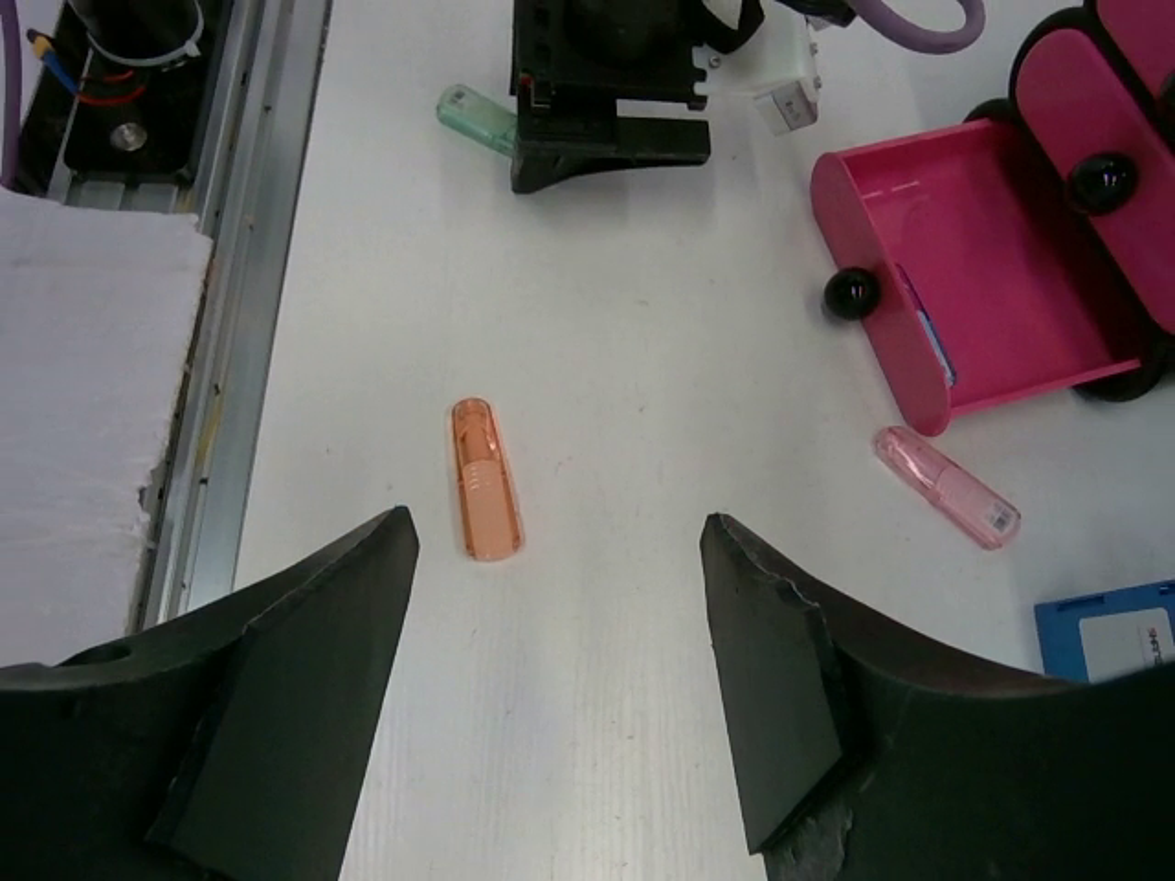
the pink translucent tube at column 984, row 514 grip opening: 2.3 cm.
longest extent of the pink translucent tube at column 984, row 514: 8.7 cm.
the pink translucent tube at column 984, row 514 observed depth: 37.7 cm.
